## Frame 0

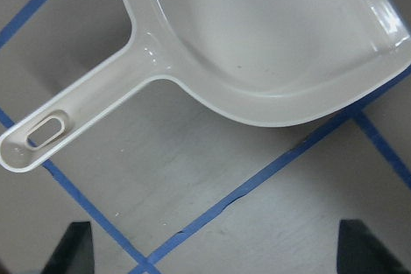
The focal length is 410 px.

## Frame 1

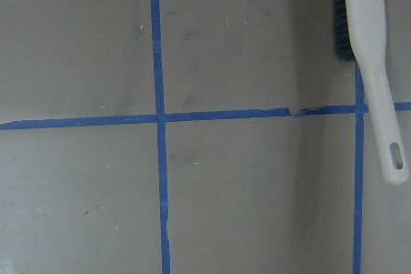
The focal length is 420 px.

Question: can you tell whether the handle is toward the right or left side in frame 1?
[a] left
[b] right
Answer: [b]

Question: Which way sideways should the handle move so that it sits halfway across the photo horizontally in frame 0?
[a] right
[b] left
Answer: [a]

